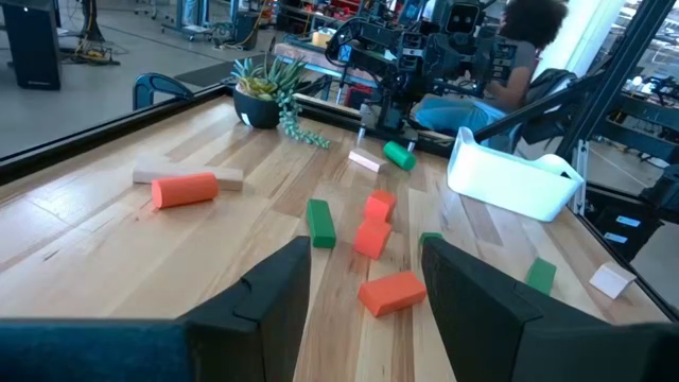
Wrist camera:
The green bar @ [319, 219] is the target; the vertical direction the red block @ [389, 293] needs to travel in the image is up.
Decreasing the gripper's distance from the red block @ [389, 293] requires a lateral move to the right.
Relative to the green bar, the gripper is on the right.
